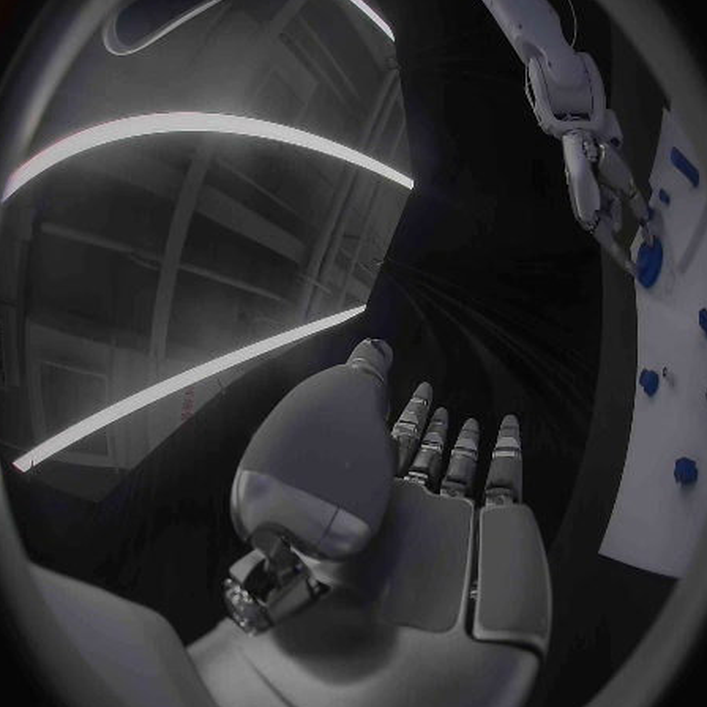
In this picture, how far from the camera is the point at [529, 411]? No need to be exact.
0.66m.

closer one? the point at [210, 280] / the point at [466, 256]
The point at [466, 256].

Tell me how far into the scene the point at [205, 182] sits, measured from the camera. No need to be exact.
1.34m.

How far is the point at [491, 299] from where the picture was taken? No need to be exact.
0.96m.

